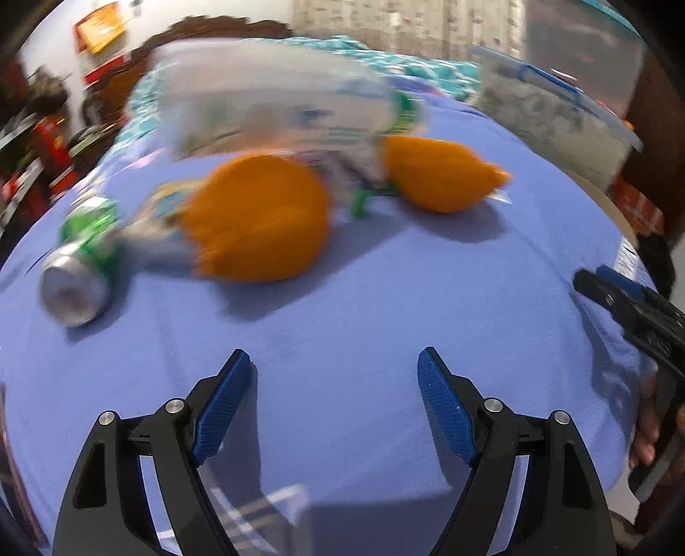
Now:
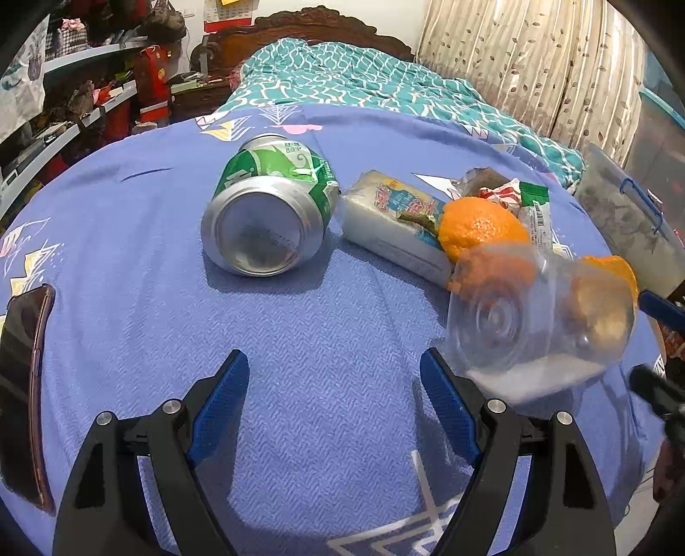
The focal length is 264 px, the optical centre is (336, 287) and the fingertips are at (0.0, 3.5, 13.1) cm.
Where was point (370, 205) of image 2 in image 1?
[139, 227]
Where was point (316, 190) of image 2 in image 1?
[90, 241]
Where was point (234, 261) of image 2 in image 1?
[68, 319]
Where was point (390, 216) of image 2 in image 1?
[156, 228]
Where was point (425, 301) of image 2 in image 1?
[206, 295]
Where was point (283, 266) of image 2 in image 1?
[89, 311]
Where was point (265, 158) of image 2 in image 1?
[72, 224]
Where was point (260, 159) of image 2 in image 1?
[67, 228]
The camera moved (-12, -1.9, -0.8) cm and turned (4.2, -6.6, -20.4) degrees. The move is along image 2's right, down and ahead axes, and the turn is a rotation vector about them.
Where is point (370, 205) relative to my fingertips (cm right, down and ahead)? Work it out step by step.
In image 1: (139, 227)
Lens distortion: too large to triangulate
Depth ≈ 16.5 cm
Right of the camera ≈ 2.2 cm
Down from the camera ≈ -5.3 cm
Offset = (right, down, depth) − fingertips = (2.2, -5.3, 16.5) − (0.0, 3.5, 13.1) = (2.2, -8.8, 3.4) cm
Between the fingers? no
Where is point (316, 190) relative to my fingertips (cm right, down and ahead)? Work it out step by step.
In image 1: (90, 241)
Lens distortion: too large to triangulate
Depth ≈ 14.4 cm
Right of the camera ≈ -1.2 cm
Down from the camera ≈ -5.6 cm
Offset = (right, down, depth) − fingertips = (-1.2, -5.6, 14.4) − (0.0, 3.5, 13.1) = (-1.2, -9.1, 1.3) cm
Between the fingers? no
